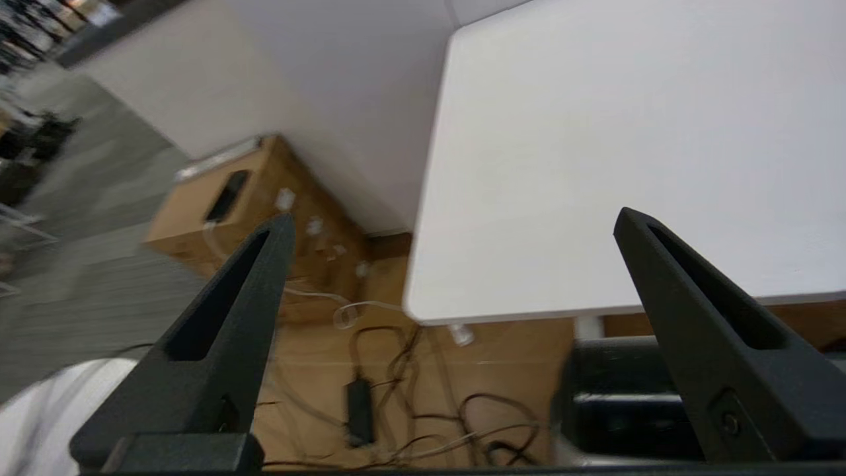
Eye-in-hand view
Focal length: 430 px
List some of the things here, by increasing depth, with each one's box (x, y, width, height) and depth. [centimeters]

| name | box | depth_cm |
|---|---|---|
| black smartphone | [205, 170, 45, 52] | 111.6 |
| black power adapter | [346, 372, 29, 76] | 131.9 |
| black cable | [376, 326, 44, 122] | 136.6 |
| cardboard box | [146, 136, 222, 165] | 137.8 |
| white cable | [203, 221, 200, 109] | 156.6 |

